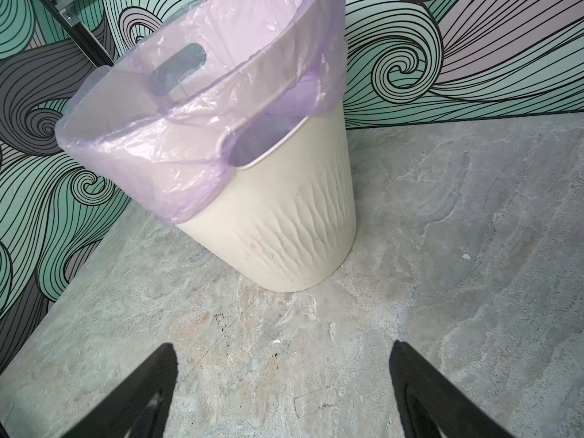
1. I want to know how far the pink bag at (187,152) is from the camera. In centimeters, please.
It's 14.8 cm away.
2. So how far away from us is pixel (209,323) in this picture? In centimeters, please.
40.1 cm from the camera.
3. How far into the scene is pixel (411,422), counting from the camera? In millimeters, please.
Maybe 83 mm.
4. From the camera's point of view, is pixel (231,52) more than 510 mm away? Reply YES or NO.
NO
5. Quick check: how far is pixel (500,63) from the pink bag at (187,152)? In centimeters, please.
Roughly 50.0 cm in a straight line.
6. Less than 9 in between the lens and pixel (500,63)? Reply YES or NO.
NO
